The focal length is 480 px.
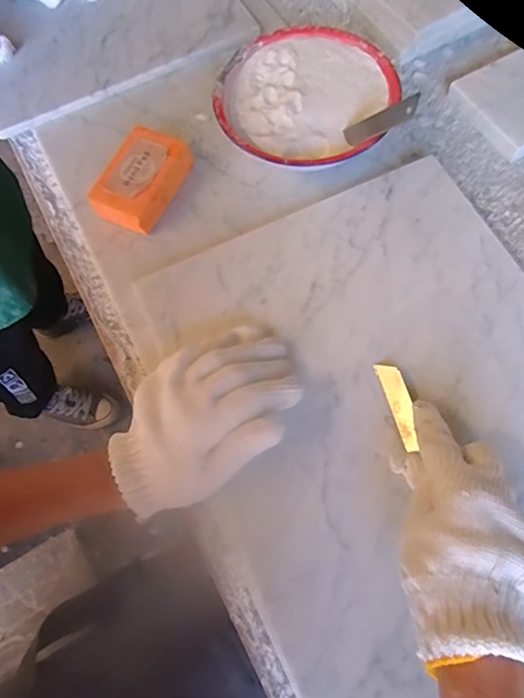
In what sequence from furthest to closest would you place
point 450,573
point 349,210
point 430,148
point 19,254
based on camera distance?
1. point 19,254
2. point 430,148
3. point 349,210
4. point 450,573

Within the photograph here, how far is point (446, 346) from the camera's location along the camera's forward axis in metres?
0.387

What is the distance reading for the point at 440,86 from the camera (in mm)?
524

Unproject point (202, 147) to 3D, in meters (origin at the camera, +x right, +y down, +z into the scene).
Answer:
(-0.061, -0.206, 0.487)

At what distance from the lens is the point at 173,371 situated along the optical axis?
1.150 feet

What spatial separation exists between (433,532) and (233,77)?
1.436ft

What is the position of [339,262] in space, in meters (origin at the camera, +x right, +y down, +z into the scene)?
(0.068, -0.076, 0.416)

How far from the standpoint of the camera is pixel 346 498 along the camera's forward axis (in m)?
0.345

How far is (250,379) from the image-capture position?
34.1 centimetres

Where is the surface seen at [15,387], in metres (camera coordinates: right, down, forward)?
(-0.525, 0.083, 1.012)

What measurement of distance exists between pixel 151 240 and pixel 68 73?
9.74 inches

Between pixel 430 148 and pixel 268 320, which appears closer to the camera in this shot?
pixel 268 320

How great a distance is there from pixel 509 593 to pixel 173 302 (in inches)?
12.25

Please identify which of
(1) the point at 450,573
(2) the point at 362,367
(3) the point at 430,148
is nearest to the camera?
(1) the point at 450,573

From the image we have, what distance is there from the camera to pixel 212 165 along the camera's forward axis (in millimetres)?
479

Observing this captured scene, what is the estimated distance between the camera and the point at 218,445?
1.062 ft

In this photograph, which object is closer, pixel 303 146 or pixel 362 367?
pixel 362 367

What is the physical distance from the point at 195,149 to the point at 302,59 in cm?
13.7

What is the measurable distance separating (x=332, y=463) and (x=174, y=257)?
22.6 cm

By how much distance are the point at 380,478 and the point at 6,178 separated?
0.642 m

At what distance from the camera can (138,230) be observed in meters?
0.434

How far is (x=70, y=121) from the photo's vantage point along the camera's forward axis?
1.662 feet

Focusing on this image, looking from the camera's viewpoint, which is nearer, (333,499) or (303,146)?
(333,499)
